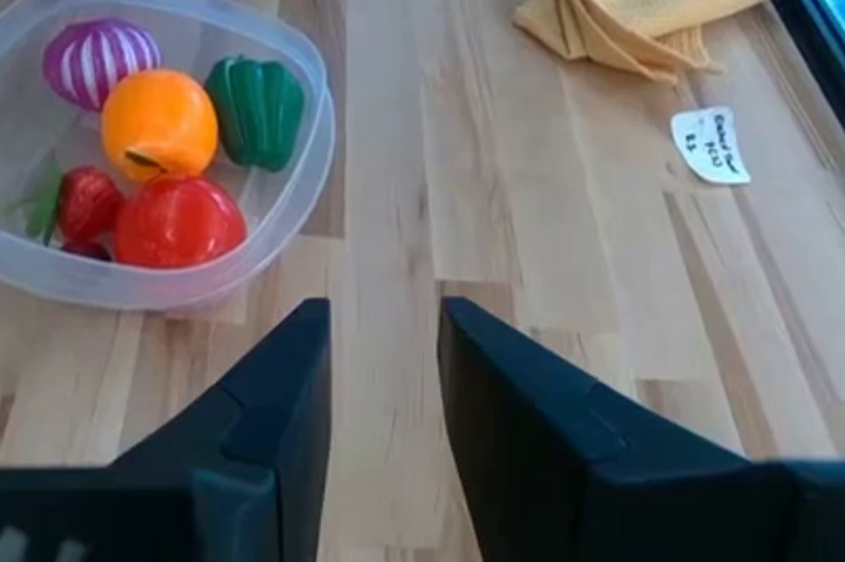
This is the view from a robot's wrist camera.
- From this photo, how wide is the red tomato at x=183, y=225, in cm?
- It's about 5.2 cm across.
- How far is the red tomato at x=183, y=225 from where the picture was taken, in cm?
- Depth: 27.7 cm.
